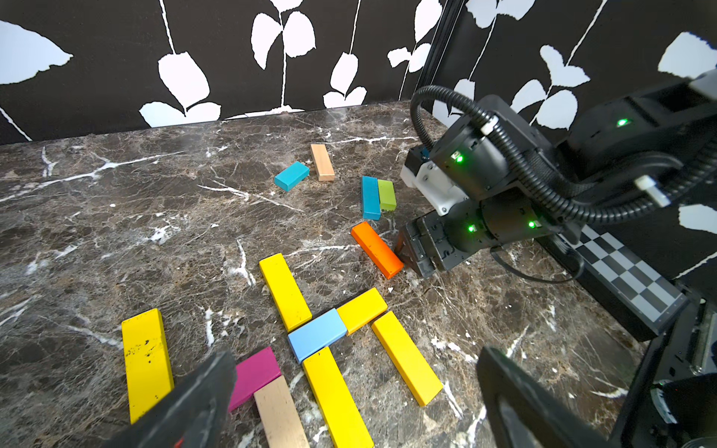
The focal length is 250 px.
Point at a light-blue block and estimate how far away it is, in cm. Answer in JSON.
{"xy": [325, 330], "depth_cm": 28.1}
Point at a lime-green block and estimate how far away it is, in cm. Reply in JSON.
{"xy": [387, 195], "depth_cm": 45.5}
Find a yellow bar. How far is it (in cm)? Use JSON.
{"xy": [150, 381], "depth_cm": 22.3}
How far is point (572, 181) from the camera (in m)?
0.187
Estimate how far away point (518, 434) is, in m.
0.078
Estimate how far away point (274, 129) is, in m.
0.538
